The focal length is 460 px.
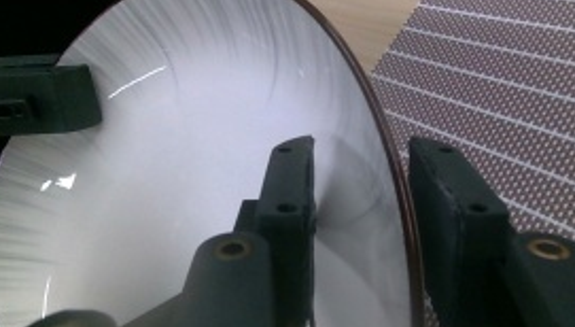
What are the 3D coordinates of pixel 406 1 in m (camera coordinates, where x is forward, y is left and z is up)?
(0.201, -0.054, 0.073)

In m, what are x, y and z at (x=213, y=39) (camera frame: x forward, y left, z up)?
(0.148, 0.023, 0.040)

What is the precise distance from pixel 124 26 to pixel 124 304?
0.320 ft

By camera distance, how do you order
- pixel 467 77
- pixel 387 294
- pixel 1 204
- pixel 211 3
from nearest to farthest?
pixel 387 294
pixel 211 3
pixel 467 77
pixel 1 204

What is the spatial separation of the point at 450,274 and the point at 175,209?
12.2 cm

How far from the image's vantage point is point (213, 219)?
166mm

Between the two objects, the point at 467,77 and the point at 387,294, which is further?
the point at 467,77

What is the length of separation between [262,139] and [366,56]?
76 millimetres

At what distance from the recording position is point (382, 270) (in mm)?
89

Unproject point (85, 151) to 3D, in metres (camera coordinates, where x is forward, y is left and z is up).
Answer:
(0.190, 0.080, 0.005)

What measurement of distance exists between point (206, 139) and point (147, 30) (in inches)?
1.65

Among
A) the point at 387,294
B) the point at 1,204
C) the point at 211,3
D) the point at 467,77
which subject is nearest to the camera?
the point at 387,294

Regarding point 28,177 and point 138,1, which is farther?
point 28,177

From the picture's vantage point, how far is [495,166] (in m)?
0.141

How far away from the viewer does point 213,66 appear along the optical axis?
15.6 centimetres

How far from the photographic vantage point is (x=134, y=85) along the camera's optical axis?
17.5 cm

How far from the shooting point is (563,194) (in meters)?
0.126

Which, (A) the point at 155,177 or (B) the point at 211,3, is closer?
(B) the point at 211,3

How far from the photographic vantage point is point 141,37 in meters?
0.161

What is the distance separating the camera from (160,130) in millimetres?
177

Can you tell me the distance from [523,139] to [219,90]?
0.101 metres

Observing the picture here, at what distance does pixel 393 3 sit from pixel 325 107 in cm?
11.4

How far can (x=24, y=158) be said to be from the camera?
0.609ft
